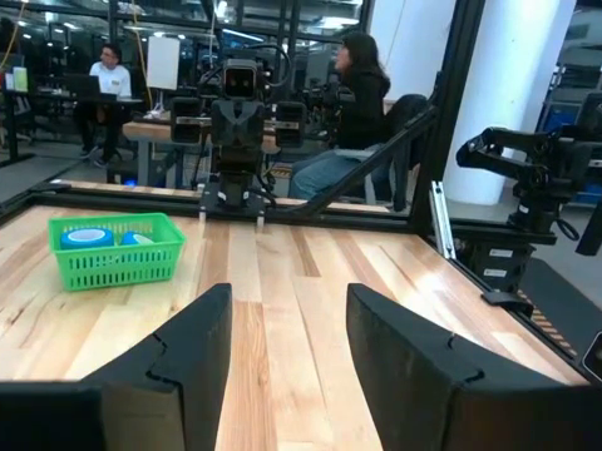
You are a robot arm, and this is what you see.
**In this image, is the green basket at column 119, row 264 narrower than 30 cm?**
Yes

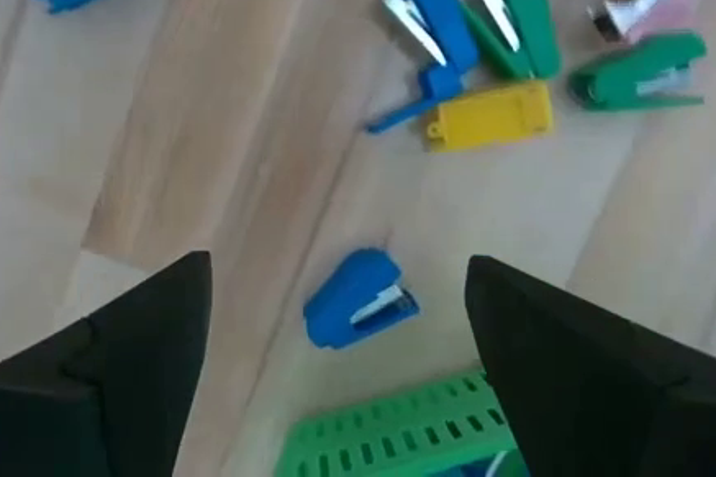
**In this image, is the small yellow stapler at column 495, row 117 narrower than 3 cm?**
Yes

